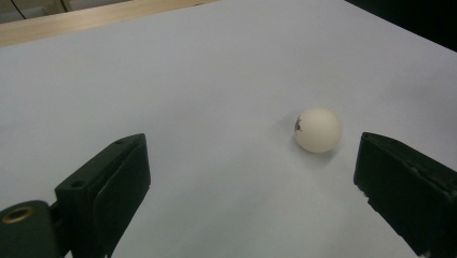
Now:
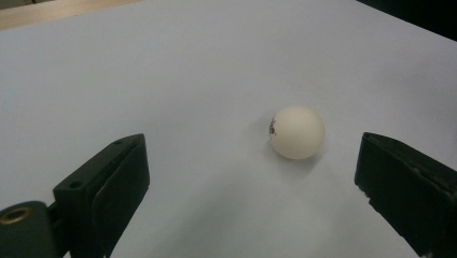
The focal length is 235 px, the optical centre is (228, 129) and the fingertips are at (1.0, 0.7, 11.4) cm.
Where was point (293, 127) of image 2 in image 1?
[315, 125]
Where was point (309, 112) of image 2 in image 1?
[329, 113]
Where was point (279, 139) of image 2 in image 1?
[304, 135]
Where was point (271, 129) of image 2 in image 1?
[296, 126]
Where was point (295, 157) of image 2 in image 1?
[317, 151]
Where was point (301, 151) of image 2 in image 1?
[321, 145]
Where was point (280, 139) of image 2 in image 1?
[305, 135]
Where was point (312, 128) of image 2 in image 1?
[330, 127]
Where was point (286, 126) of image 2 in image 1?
[310, 124]
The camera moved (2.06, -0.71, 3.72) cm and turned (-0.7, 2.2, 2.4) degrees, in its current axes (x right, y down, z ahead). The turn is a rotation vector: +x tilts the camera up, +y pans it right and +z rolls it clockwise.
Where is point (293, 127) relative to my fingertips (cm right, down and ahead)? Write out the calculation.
Same point in image 1: (315, 125)
Lens distortion: small
Without the rotation = (315, 125) rotated by (0.7, -2.2, -2.4) degrees = (305, 119)
Shift in x = 305 − 293 = 12 px
Pixels from centre = 305 − 228 = 77 px
Depth = (focal length × move right − pixels from centre × move ahead) / shift = (235 × 2.06 − 77 × 3.72) / 12 = (484.1 − 286.44) / 12 = 197.66 / 12 = 16.5 cm
Right of the camera = (x − centre x) × depth / focal length = (293 − 228) × 16.5 / 235 = 4.6 cm
Down from the camera = (y − centre y) × depth / focal length = (127 − 129) × 16.5 / 235 = -0.1 cm
From the fingertips = (right, down, depth) − fingertips = (4.6, -0.1, 16.5) − (1.0, 0.7, 11.4) = (3.6, -0.8, 5.1) cm
Would the fingertips close on that exact spot? no
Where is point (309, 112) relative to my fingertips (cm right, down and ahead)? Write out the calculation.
Same point in image 1: (329, 113)
Lens distortion: small
Without the rotation = (329, 113) rotated by (0.7, -2.2, -2.4) degrees = (318, 106)
Shift in x = 318 − 309 = 9 px, too small to triangulate
Estimated depth ≈ 16.4 cm
Right of the camera = (x − centre x) × depth / focal length = (309 − 228) × 16.4 / 235 = 5.7 cm
Down from the camera = (y − centre y) × depth / focal length = (112 − 129) × 16.4 / 235 = -1.2 cm
From the fingertips = (right, down, depth) − fingertips = (5.7, -1.2, 16.4) − (1.0, 0.7, 11.4) = (4.7, -1.9, 5.0) cm
Would the fingertips close on that exact spot? no
